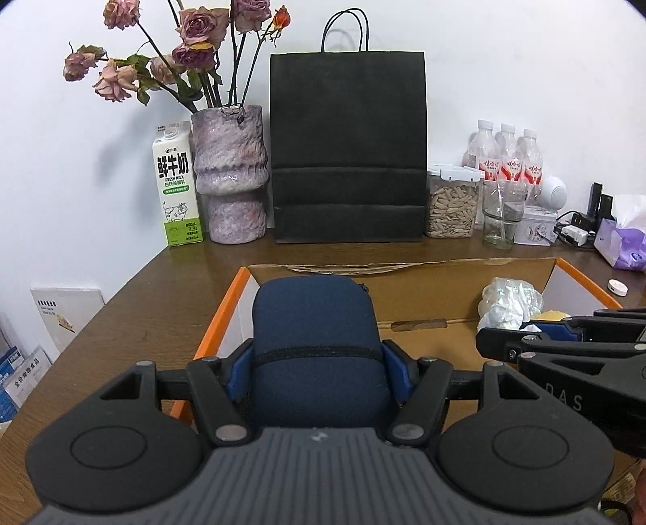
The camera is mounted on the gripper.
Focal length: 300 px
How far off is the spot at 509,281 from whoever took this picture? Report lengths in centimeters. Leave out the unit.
23.6
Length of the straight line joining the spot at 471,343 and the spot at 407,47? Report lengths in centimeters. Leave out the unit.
53.4
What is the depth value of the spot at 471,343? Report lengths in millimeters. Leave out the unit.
250
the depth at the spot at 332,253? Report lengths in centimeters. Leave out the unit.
46.6
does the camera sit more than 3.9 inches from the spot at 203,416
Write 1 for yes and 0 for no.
0
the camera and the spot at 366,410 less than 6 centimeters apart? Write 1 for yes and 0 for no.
0
